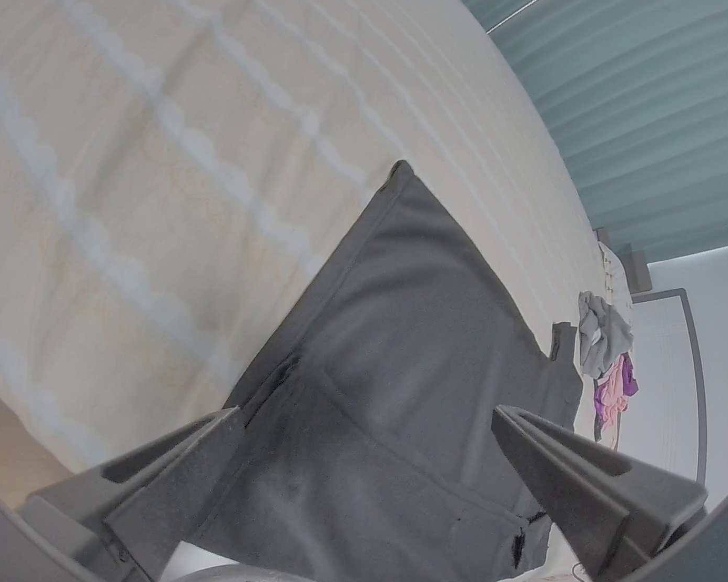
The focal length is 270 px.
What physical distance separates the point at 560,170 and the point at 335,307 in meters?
1.164

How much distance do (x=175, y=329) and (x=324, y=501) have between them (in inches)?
5.08

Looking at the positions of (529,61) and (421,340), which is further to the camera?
(529,61)

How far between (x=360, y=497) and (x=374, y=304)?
0.130 metres

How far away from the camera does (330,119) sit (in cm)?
19.7

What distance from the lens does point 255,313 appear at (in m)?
0.145

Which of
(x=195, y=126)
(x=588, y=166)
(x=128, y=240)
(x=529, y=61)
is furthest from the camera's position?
(x=588, y=166)

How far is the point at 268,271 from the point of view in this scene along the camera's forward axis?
0.499 ft

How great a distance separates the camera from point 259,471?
0.123 m

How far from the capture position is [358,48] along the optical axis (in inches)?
9.36

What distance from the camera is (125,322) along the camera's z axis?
103 mm

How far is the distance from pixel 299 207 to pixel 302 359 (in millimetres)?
95

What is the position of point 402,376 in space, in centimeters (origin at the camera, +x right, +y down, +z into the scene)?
(2.7, 6.1, 19.0)

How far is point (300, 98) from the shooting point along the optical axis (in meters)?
0.181

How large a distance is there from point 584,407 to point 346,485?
70.8 cm

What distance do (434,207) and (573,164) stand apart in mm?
1640

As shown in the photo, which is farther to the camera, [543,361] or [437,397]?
[543,361]

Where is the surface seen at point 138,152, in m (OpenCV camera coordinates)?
(-0.123, -0.074, 0.112)

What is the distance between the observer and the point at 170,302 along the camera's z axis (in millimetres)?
118

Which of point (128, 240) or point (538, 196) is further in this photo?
point (538, 196)

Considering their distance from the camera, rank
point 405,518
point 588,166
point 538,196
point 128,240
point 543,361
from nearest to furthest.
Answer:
1. point 128,240
2. point 405,518
3. point 543,361
4. point 538,196
5. point 588,166

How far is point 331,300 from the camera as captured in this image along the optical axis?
0.170 meters

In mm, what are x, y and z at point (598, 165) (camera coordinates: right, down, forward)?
(1339, -709, 1157)
